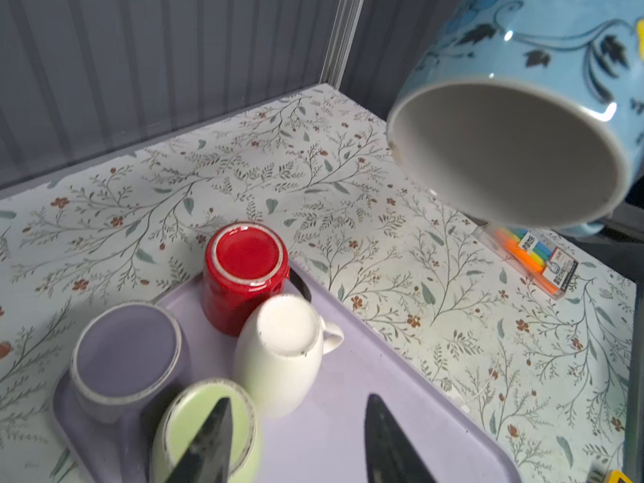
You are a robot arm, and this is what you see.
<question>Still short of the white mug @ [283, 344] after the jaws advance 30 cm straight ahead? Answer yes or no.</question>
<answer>No</answer>
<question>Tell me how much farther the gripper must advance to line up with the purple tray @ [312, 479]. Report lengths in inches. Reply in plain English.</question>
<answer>Only counting the approach direction, the purple tray @ [312, 479] is forward of the fingertip plane by 3.9 in.</answer>
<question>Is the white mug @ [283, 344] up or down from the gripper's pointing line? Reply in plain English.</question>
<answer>To aim directly at the white mug @ [283, 344], the end effector must shift, in its own frame, down.</answer>
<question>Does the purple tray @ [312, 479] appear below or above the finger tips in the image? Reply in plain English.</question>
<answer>The purple tray @ [312, 479] appears below the finger tips in the image.</answer>
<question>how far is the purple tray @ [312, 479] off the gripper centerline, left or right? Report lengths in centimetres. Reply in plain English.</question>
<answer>To be in line with the purple tray @ [312, 479], the fingertips should slide 1.4 cm to the right.</answer>
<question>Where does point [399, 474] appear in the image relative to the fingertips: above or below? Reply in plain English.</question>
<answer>Point [399, 474] appears below the fingertips in the image.</answer>
